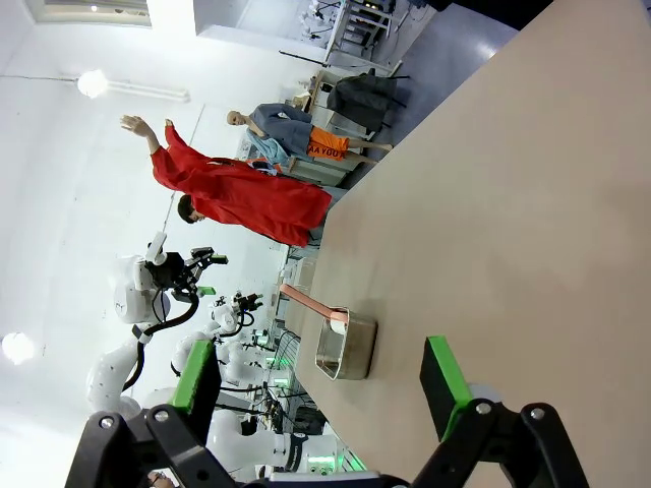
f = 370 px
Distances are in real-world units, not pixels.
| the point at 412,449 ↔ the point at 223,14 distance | 171.1 inches. |
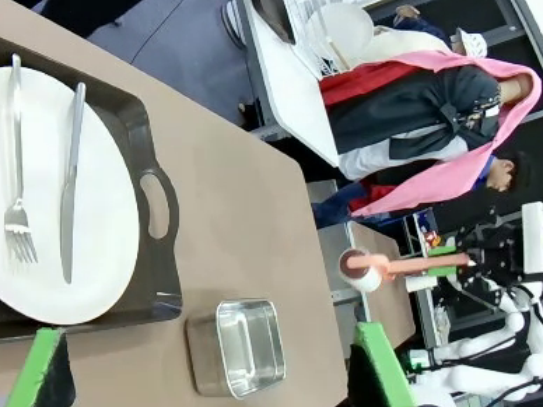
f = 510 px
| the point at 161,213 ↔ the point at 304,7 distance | 60.2 inches. |
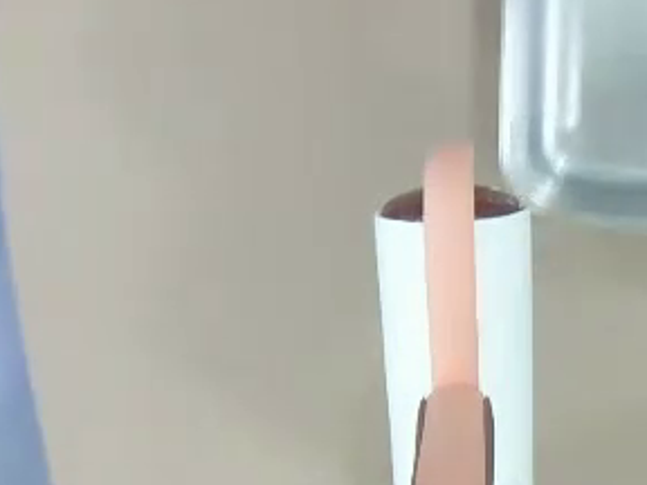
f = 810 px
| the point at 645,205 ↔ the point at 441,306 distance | 8.2 inches. |
